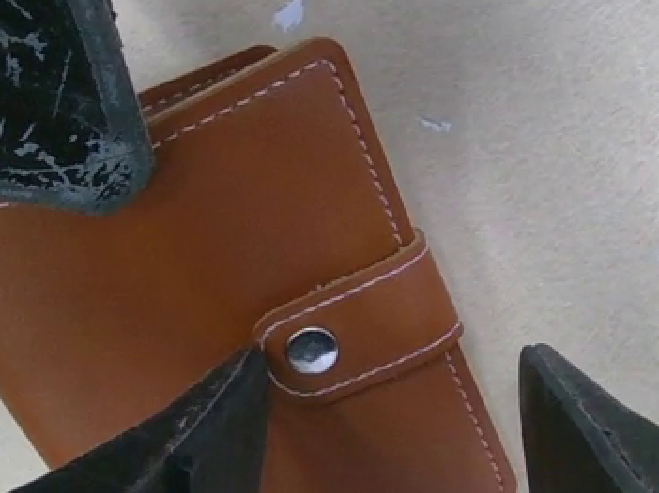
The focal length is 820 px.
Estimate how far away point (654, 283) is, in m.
0.168
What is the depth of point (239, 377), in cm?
12.5
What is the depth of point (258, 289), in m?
0.141
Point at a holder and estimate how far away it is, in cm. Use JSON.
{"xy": [209, 227], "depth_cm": 13.6}
